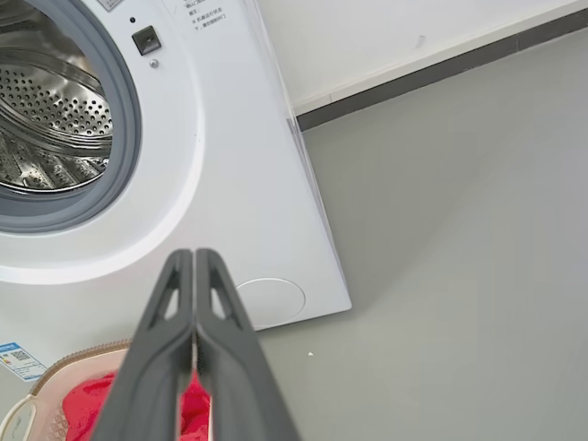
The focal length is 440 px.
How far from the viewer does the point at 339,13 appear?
3.197ft

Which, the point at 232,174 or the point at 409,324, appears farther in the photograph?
the point at 409,324

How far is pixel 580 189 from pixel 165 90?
64.5cm

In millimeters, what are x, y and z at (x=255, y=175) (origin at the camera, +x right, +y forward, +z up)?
(-43, 496, 51)

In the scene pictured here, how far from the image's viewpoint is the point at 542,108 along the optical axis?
0.931 meters

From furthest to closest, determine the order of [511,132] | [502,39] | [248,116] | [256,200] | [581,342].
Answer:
[502,39] > [511,132] > [581,342] > [256,200] > [248,116]

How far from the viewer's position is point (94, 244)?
1.790 feet

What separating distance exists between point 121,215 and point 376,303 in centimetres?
40.0

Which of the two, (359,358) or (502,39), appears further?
(502,39)

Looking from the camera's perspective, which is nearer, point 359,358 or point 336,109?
point 359,358

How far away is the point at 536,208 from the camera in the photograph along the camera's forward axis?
0.761 metres

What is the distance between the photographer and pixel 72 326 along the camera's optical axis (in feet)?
2.049

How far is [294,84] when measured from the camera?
1045 mm

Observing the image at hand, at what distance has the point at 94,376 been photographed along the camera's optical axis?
583 millimetres

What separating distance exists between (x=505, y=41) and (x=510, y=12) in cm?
6.0

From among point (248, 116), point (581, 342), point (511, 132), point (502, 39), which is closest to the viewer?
point (248, 116)

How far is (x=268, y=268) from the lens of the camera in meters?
0.593

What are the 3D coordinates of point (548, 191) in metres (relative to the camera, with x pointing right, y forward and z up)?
(0.382, 0.781, 0.044)

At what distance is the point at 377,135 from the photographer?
1.029 m

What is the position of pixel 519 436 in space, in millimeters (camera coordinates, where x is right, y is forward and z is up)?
(239, 527, -234)

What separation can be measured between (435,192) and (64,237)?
2.058 ft

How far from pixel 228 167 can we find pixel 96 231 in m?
0.201

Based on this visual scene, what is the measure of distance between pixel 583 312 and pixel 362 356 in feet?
0.871
